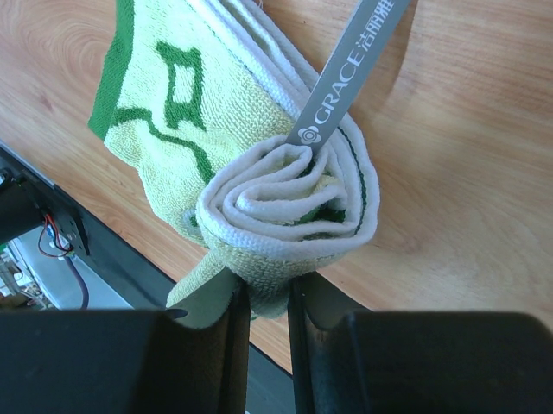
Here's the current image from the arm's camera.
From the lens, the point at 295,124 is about 11.2 cm away.
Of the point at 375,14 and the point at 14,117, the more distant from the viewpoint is the point at 14,117.
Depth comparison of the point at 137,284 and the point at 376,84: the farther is the point at 137,284.
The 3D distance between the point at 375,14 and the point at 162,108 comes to 10.4 cm.
